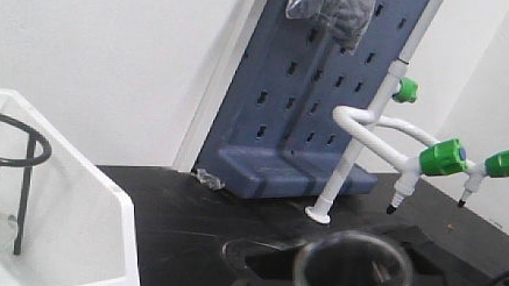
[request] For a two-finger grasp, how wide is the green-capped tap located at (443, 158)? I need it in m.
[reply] 0.054 m
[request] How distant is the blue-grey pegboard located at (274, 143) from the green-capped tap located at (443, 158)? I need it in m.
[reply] 0.353 m
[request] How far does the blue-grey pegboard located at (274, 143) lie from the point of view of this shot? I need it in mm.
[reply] 938 mm
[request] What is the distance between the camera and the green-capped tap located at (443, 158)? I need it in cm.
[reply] 67.1 cm
